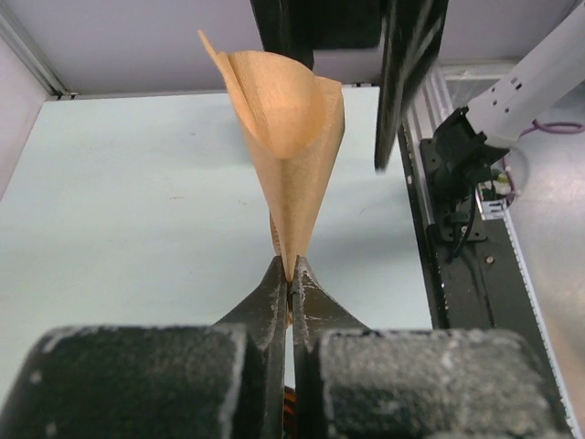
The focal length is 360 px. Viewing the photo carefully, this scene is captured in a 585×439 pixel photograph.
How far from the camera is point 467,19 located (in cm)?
66.4

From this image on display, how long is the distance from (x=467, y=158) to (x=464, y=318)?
0.715ft

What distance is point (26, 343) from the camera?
50.0 centimetres

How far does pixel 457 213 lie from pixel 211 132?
0.457 metres

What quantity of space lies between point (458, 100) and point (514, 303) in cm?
40.1

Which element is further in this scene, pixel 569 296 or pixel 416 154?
pixel 416 154

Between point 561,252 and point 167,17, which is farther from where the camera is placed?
point 167,17

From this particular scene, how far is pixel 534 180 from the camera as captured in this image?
1.950ft

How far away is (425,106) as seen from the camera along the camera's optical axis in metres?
0.682

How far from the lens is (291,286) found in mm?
113

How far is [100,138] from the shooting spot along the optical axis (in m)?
0.679

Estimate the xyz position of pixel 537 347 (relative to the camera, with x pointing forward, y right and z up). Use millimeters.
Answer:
(466, 318, -166)

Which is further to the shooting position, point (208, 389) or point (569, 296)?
point (569, 296)

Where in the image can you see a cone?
(292, 137)

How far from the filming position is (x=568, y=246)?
0.537 m

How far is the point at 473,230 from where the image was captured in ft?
1.778

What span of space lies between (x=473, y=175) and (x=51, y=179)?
69.6 cm

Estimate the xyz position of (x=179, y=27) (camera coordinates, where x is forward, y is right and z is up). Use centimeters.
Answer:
(67.4, -22.1, 36.9)
